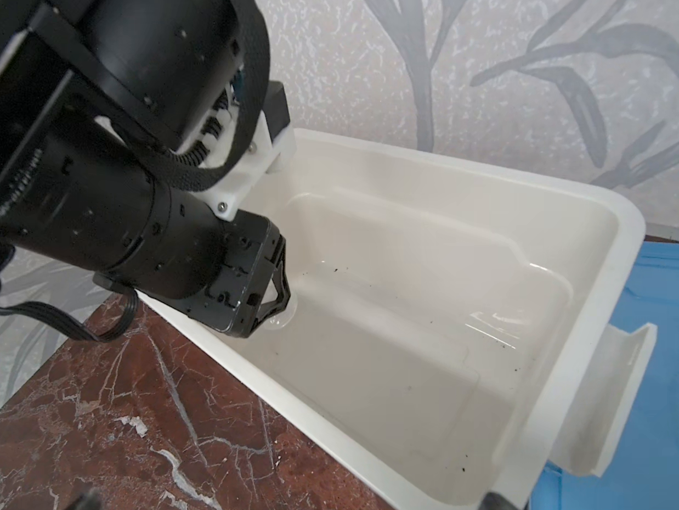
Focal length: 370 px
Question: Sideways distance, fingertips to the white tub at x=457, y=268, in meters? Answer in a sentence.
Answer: I'd say 0.171 meters right.

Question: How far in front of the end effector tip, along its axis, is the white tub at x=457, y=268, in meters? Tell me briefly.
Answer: 0.267 meters ahead.

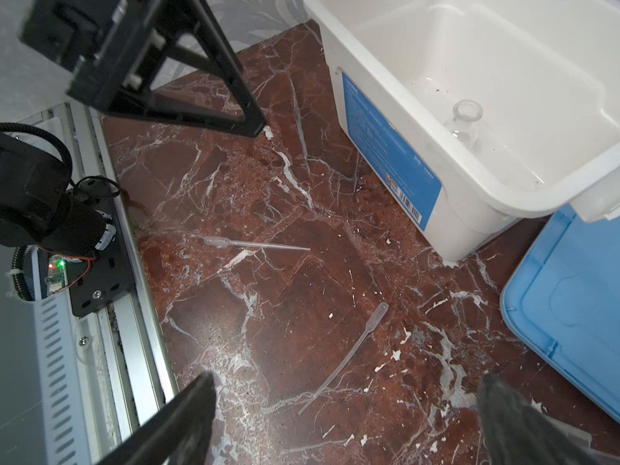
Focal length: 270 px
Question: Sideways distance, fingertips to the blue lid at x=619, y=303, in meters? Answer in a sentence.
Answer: I'd say 0.311 meters right.

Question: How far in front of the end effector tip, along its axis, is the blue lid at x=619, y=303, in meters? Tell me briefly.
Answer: 0.168 meters ahead.

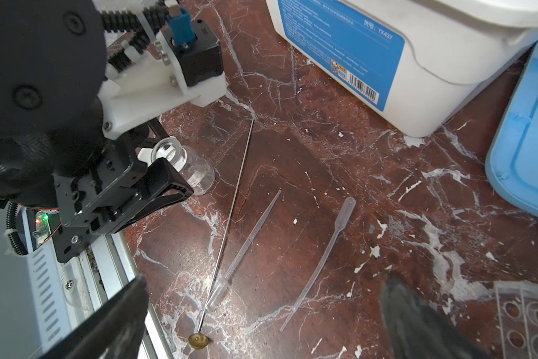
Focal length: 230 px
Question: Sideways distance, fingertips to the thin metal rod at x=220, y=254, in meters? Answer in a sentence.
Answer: I'd say 0.044 meters left.

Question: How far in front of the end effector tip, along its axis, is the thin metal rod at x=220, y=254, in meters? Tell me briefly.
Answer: 0.127 meters ahead.

